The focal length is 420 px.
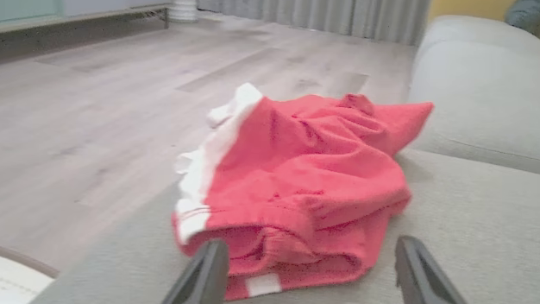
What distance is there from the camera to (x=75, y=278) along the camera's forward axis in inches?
11.51

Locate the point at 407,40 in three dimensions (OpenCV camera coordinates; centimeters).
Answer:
(121.4, -97.7, 377.6)

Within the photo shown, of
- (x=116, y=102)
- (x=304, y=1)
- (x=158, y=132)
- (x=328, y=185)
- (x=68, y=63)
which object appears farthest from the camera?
(x=304, y=1)

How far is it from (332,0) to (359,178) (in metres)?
3.833

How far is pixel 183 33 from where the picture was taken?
123.19 inches

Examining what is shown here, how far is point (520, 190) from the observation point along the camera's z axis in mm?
409

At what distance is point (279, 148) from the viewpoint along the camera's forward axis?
1.208ft

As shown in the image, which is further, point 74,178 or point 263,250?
point 74,178

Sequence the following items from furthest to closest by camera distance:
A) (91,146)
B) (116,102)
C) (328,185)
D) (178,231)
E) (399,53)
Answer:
(399,53), (116,102), (91,146), (328,185), (178,231)

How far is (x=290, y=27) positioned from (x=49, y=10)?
2.223 metres

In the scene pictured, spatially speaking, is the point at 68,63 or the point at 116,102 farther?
the point at 68,63

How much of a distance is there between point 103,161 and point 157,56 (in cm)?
131.3

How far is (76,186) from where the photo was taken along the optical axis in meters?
1.119

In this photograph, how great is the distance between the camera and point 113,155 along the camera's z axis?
4.273ft

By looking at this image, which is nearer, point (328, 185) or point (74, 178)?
point (328, 185)

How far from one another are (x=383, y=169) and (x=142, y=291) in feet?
0.666

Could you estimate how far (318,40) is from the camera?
3.467 metres

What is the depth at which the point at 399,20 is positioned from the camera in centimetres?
374.6

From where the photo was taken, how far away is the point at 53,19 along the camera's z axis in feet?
7.447

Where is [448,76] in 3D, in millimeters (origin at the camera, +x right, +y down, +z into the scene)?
(432, -183, 1020)

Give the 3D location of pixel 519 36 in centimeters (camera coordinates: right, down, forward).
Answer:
(114.1, -53.0, 190.4)

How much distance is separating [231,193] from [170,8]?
341.1 centimetres
